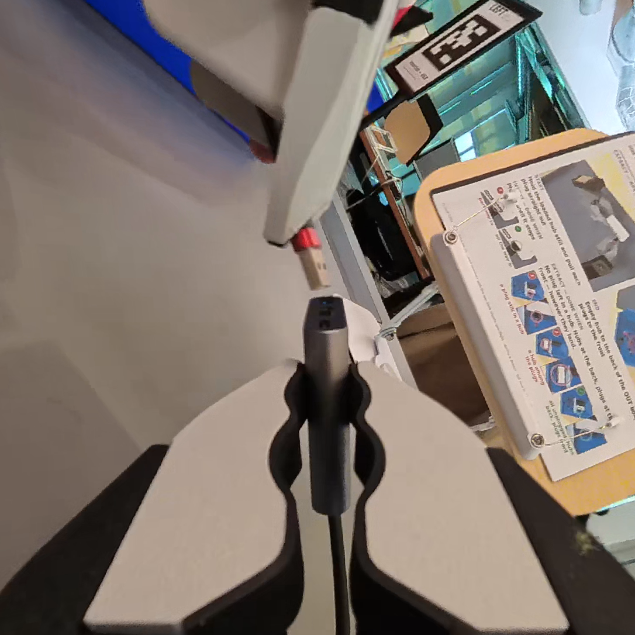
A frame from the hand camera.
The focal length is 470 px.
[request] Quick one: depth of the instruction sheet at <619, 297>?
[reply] approximately 444 mm
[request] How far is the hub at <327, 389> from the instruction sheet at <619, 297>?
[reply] approximately 432 mm
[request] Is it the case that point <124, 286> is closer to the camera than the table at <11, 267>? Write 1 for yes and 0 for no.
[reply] 0
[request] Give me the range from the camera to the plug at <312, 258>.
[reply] approximately 150 mm
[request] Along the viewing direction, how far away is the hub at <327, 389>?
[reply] approximately 117 mm
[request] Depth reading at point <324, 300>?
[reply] approximately 134 mm
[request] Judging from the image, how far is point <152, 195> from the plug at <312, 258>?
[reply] approximately 173 mm
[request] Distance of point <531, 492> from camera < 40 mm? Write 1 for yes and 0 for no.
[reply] 0
